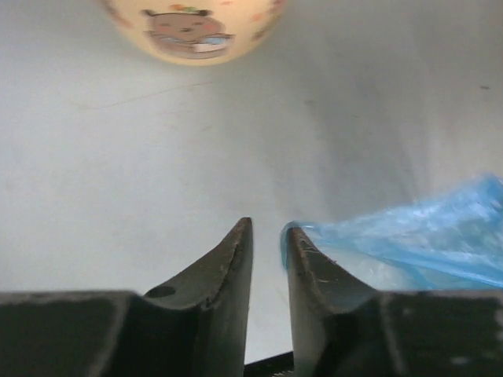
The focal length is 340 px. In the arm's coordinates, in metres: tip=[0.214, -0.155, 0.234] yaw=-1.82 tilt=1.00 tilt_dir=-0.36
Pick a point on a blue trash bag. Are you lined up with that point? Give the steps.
Blue trash bag: pixel (461, 241)
Where the gripper would land if it went straight down: (233, 227)
Error right in the picture ≈ 0.276 m
Error up in the picture ≈ -0.018 m
Picture right, in the arm's axes = (cos(yaw), sin(yaw)) = (cos(-1.82), sin(-1.82)) = (-0.247, -0.969)
Picture up, in the arm's axes = (-sin(yaw), cos(yaw)) = (0.969, -0.247)
Move = error right · picture right + error up · picture up = 0.276 · (-0.247, -0.969) + (-0.018) · (0.969, -0.247) = (-0.086, -0.263) m
Goal = tip + move = (0.214, -0.155) + (-0.086, -0.263) = (0.128, -0.418) m
Length of the move = √((-0.086)² + (-0.263)²) = 0.277 m
Lined up (within 0.02 m)? 0.277 ≥ 0.02, so no
